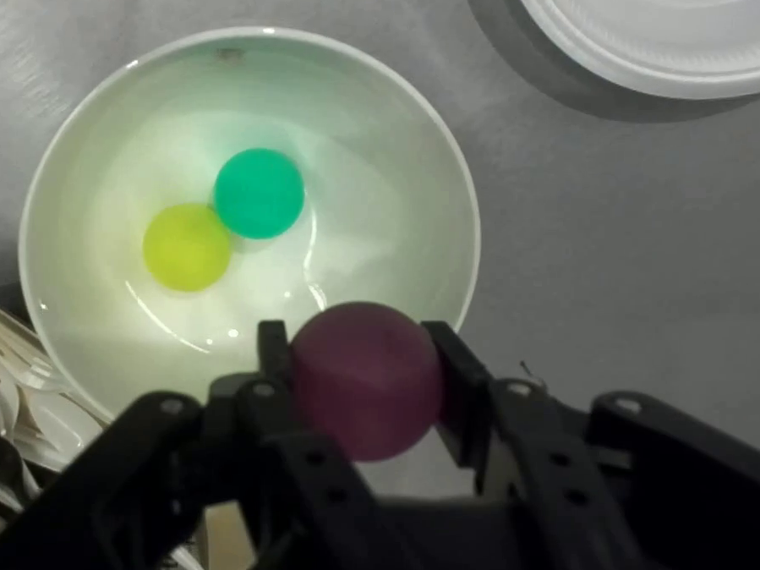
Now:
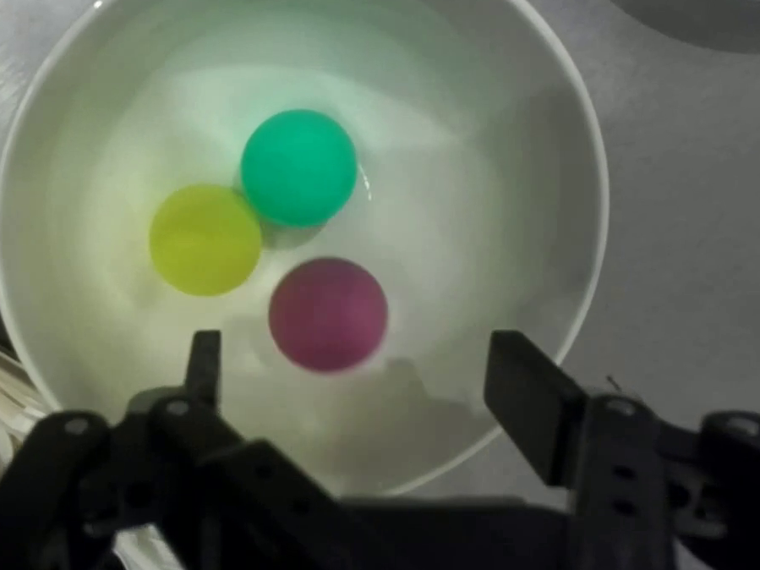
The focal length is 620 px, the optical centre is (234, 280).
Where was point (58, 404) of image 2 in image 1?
[64, 368]
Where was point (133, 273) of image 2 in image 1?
[125, 265]
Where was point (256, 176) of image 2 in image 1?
[225, 197]
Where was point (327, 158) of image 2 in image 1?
[281, 187]
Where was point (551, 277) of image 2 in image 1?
[444, 292]
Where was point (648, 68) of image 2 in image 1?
[546, 128]
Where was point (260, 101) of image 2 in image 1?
[234, 136]
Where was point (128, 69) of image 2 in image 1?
[131, 114]
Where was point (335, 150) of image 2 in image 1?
[288, 181]
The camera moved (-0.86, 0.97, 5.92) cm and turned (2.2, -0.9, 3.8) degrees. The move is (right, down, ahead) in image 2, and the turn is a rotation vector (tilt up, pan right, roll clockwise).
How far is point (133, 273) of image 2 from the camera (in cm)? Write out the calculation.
In image 1: (125, 265)
Lens distortion: small
Without the rotation = (125, 265) rotated by (-2.2, 0.9, -3.8) degrees = (135, 296)
Parallax in y = 296 - 273 = 23 px
Pixels from centre = 296 - 280 = 16 px
Depth = (focal length × move down - pixels from centre × move ahead) / parallax = (620 × 0.97 - 16 × 5.92) / 23 = (601.4 - 94.72) / 23 = 506.68 / 23 = 22.0 cm
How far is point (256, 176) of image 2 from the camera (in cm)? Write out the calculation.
In image 1: (225, 197)
Lens distortion: small
Without the rotation = (225, 197) rotated by (-2.2, 0.9, -3.8) degrees = (230, 222)
Parallax in y = 222 - 176 = 46 px
Pixels from centre = 222 - 280 = -58 px
Depth = (focal length × move down - pixels from centre × move ahead) / parallax = (620 × 0.97 - (-58) × 5.92) / 46 = (601.4 - (-343.36)) / 46 = 944.76 / 46 = 20.5 cm
